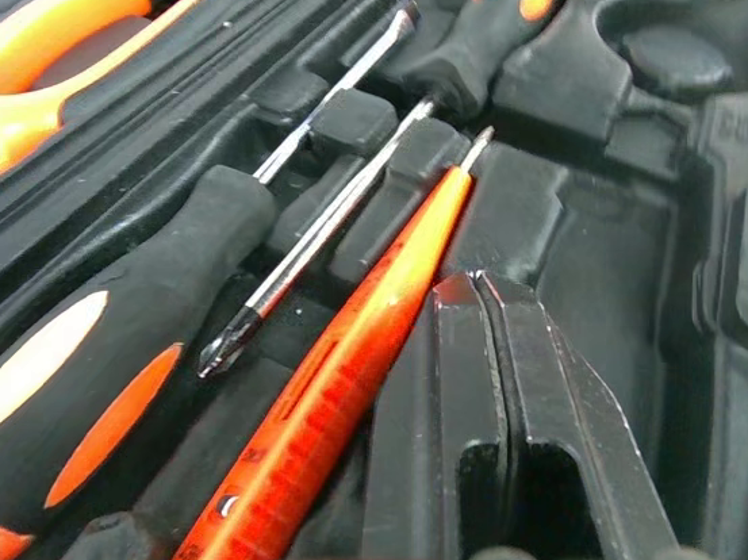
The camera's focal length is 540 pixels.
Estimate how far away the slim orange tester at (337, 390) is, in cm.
9.6
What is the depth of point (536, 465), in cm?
5.8
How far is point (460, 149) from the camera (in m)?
0.132
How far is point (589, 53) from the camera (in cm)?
16.0
